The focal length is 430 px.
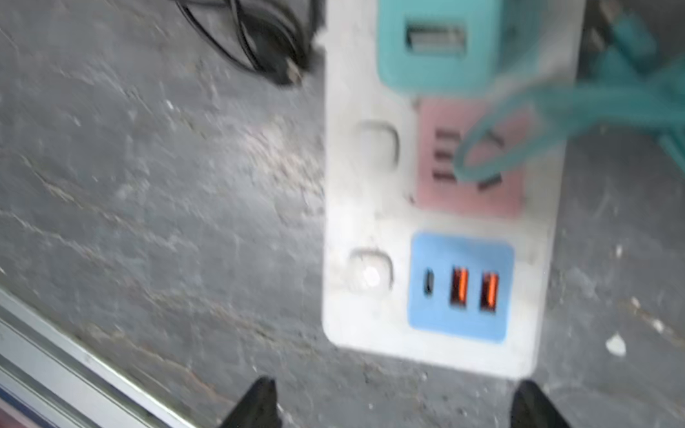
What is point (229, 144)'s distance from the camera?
0.640 ft

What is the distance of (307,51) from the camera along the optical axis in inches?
6.66

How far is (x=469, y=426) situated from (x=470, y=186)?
0.117m

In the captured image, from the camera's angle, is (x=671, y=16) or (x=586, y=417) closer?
(x=671, y=16)

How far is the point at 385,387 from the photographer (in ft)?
0.684

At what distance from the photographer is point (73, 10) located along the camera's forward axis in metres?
0.200

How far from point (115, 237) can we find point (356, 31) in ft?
0.542

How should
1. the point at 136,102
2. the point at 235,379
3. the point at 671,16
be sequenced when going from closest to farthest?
the point at 671,16 → the point at 136,102 → the point at 235,379

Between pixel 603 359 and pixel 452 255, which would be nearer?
pixel 452 255

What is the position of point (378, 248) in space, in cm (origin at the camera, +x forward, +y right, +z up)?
(15.3, 1.3, -1.0)

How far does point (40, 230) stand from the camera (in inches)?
9.78

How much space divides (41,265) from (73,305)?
0.085 feet

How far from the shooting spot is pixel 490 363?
15.3cm

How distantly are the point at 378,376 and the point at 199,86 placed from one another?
14.4 cm

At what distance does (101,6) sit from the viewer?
0.194 m

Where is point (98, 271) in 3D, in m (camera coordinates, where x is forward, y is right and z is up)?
(0.244, -0.121, -0.025)

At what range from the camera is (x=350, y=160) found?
0.146m

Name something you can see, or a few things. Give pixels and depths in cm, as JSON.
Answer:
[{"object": "white power strip", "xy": [349, 30], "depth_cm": 13.2}]
